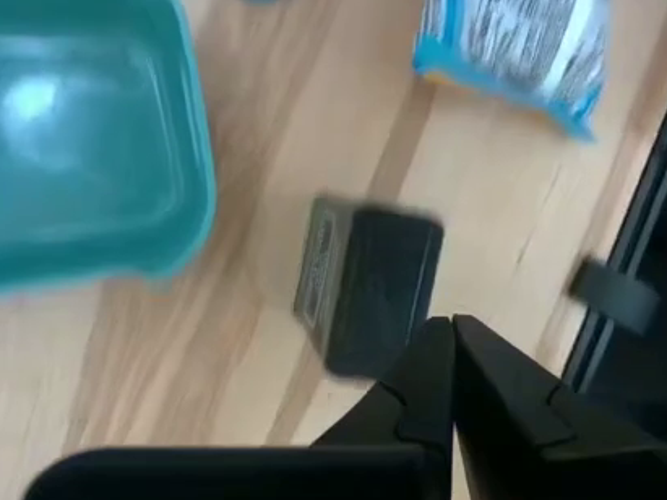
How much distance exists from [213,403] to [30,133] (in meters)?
0.13

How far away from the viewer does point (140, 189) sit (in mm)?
225

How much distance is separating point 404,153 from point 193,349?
13.0 centimetres

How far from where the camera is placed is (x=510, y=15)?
0.607 ft

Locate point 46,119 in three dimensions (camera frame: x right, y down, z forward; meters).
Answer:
(-0.108, -0.050, 0.217)

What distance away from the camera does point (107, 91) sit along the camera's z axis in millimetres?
219

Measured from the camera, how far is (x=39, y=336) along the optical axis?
229 mm

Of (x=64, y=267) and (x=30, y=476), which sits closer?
(x=64, y=267)

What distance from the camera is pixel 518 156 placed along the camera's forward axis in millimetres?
257

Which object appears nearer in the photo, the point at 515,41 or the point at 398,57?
the point at 515,41

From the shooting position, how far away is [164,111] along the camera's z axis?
22.3 centimetres

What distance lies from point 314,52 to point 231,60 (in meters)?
0.04

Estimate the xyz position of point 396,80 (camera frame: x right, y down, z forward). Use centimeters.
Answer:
(3.0, -7.8, 24.1)

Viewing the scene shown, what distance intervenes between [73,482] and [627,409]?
630 mm

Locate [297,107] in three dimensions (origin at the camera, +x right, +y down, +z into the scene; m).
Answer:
(-0.015, -0.062, 0.235)

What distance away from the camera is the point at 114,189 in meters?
0.22

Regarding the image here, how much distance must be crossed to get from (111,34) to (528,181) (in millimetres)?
196

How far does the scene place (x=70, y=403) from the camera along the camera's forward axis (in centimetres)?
23.4

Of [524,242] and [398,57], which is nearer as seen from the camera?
[398,57]

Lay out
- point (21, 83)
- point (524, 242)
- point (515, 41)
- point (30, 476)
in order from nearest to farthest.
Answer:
point (515, 41) < point (21, 83) < point (30, 476) < point (524, 242)

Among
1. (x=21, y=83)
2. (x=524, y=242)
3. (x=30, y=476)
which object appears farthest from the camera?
(x=524, y=242)

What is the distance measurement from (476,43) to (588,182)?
122mm

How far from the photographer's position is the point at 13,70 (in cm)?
21.3
